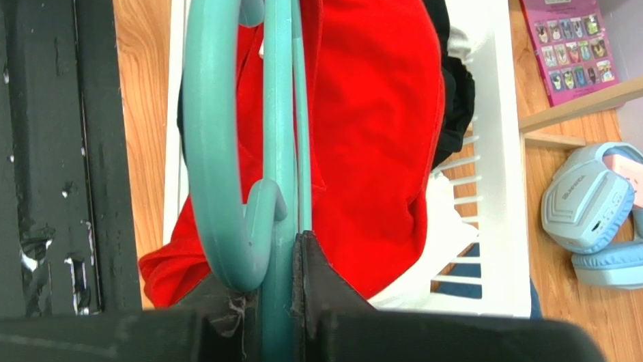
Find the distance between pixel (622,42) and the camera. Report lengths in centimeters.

69 centimetres.

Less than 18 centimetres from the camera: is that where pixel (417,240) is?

Nope.

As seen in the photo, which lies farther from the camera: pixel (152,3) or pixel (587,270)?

Pixel (587,270).

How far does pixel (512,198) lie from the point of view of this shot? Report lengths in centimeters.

42 centimetres.

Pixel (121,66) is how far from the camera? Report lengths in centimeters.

44 centimetres.

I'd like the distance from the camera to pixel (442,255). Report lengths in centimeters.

43 centimetres.

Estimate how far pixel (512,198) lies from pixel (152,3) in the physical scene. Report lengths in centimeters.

41 centimetres.

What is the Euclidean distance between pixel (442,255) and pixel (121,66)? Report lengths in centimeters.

37 centimetres.

